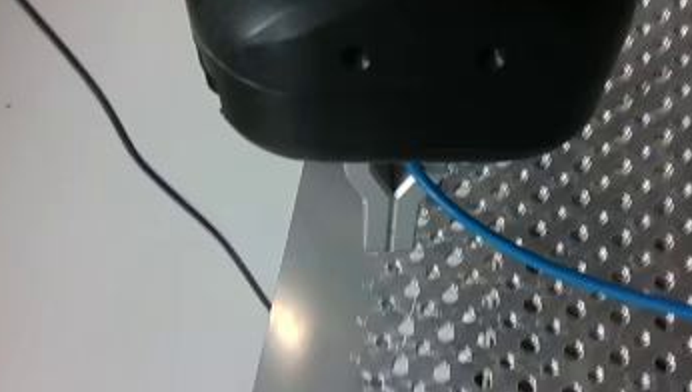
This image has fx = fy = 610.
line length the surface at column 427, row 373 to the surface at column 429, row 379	0.1in
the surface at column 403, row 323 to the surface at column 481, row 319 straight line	1.5in
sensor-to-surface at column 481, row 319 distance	11.9in
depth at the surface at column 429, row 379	11.7in
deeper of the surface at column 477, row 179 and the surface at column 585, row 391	the surface at column 477, row 179
